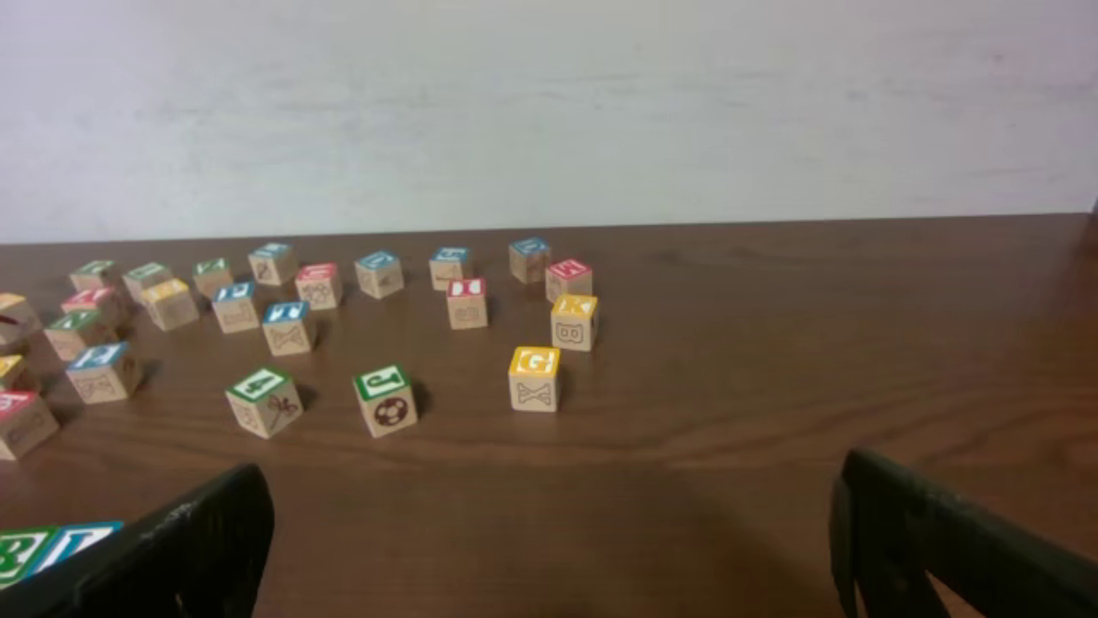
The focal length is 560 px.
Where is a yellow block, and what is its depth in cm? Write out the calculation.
Position in the image: (536, 361)
Endpoints: (513, 362), (558, 362)
Size in the image = 558 - 513 = 45 px
Actual size ≈ 2.9 cm
Depth = focal length * actual size / size in the image = 560 * 2.9 / 45 = 36.1 cm
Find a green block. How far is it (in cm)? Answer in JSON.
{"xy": [265, 380], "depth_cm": 35.6}
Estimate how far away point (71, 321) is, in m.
0.433
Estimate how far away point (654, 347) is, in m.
0.420
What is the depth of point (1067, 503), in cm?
28.3
